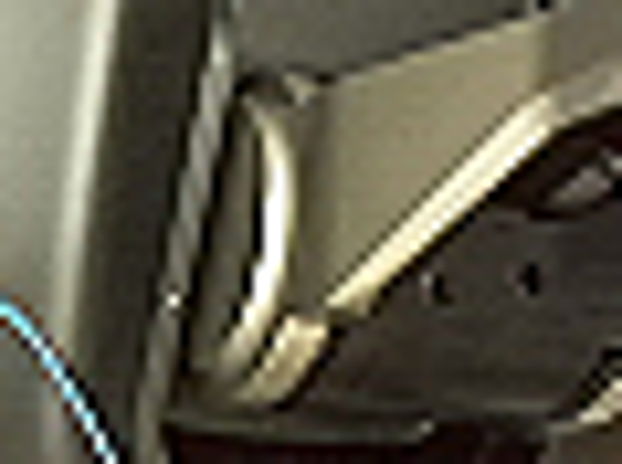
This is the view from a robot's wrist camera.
Prompt: please estimate depth for point (173, 15)
Response: I'd say 36.7 cm.

Prompt: In this image, which is closer: point (448, 406) or point (458, 427)?
Response: The nearer one is point (448, 406).

Prompt: What is the depth value of point (353, 448)?
Response: That's 44.6 cm.

Prompt: camera to point (184, 268) distance pls
Response: It's 34.8 cm away.

Prompt: How far away does point (131, 437) sit from the point where this was shot?
Response: Roughly 36.9 cm from the viewpoint.

Prompt: Compute the depth of point (142, 363) in camera coordinates.
Response: Close to 36.4 cm.

Prompt: In the actual world, point (142, 363) is how far from point (184, 268)?
Response: That's roughly 4.5 cm.

